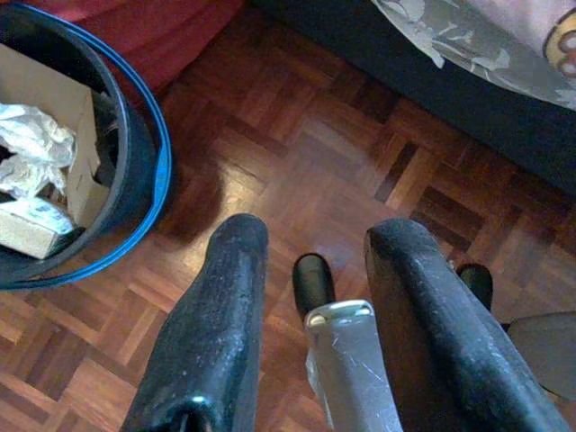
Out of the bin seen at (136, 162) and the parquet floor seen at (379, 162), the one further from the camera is the parquet floor.
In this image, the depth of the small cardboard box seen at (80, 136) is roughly 492 mm.
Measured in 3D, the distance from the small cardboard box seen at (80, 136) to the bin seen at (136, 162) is 124 mm.
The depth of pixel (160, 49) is 575 mm.
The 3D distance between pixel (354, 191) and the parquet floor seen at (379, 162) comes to 72 mm.
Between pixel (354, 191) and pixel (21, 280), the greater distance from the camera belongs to pixel (354, 191).
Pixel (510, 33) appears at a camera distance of 375 mm.
